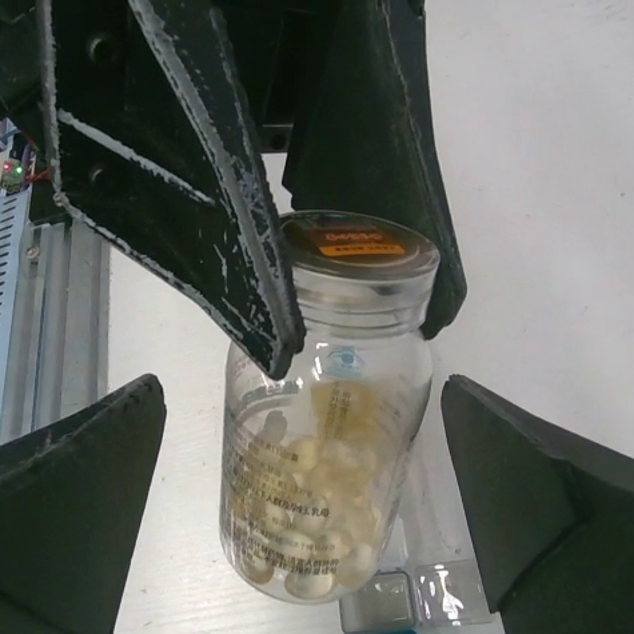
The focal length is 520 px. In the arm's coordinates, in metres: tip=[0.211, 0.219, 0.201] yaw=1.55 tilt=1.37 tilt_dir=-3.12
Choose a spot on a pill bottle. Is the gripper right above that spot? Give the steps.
Pill bottle: at (317, 439)
Where the gripper would land: (304, 385)
Error right in the picture ≈ 0.008 m
Error up in the picture ≈ -0.023 m
Picture right, in the arm's axes = (cos(yaw), sin(yaw)) = (cos(1.55), sin(1.55)) = (0.021, 1.000)
Picture up, in the arm's axes = (-sin(yaw), cos(yaw)) = (-1.000, 0.021)
Move = error right × picture right + error up × picture up = 0.008 × (0.021, 1.000) + (-0.023) × (-1.000, 0.021) = (0.023, 0.008) m
New position = tip + move = (0.211, 0.219) + (0.023, 0.008) = (0.234, 0.227) m
Distance to move = √(0.023² + 0.008²) = 0.024 m
Lined up (within 0.02 m)? 0.024 ≥ 0.02, so no
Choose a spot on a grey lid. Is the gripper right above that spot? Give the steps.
Grey lid: at (362, 267)
Where the gripper would land: (304, 385)
Error right in the picture ≈ 0.023 m
Error up in the picture ≈ 0.002 m
Picture right, in the arm's axes = (cos(yaw), sin(yaw)) = (cos(1.55), sin(1.55)) = (0.021, 1.000)
Picture up, in the arm's axes = (-sin(yaw), cos(yaw)) = (-1.000, 0.021)
Move = error right × picture right + error up × picture up = 0.023 × (0.021, 1.000) + 0.002 × (-1.000, 0.021) = (-0.002, 0.023) m
New position = tip + move = (0.211, 0.219) + (-0.002, 0.023) = (0.209, 0.242) m
Distance to move = √((-0.002)² + 0.023²) = 0.023 m
Lined up (within 0.02 m)? 0.023 ≥ 0.02, so no
